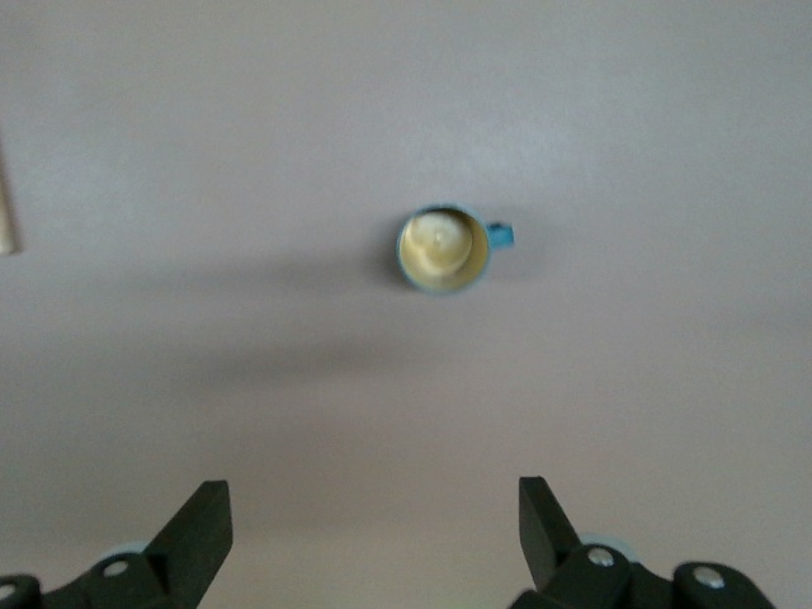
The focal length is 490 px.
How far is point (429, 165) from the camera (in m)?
0.515
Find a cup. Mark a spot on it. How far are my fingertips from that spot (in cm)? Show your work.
Where the fingertips would meet: pixel (376, 485), depth ≈ 16.4 cm
Cup: pixel (447, 244), depth ≈ 52.9 cm
Forward = object depth − fingertip depth = 52.9 − 16.4 = 36.5 cm
Right of the fingertips ≈ 5.2 cm
Down from the fingertips ≈ -12.7 cm
Distance = √(forward² + right² + down²) = √(36.5² + 5.2² + (-12.7)²) = 39.0 cm
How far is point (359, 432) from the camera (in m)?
0.578
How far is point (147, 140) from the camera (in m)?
0.513
